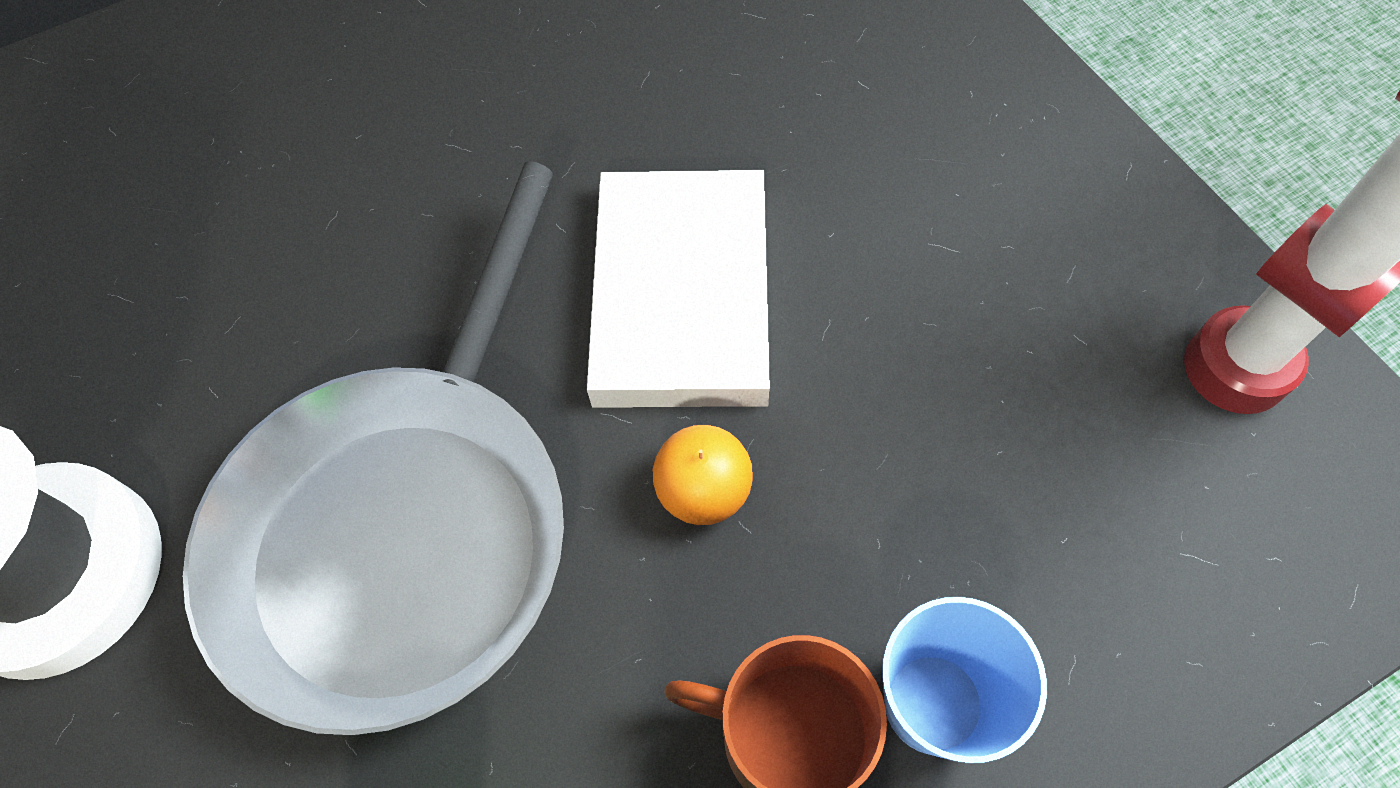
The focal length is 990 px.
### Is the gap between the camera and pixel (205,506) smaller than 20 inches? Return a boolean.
false

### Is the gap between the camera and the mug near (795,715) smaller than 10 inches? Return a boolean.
false

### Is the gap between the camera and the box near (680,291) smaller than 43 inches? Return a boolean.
true

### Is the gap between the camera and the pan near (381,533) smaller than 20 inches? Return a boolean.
false

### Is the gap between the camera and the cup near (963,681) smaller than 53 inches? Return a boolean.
true

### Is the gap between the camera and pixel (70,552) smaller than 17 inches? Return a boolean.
false

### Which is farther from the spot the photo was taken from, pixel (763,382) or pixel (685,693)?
pixel (763,382)

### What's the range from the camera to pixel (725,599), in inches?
approximately 25.6 inches

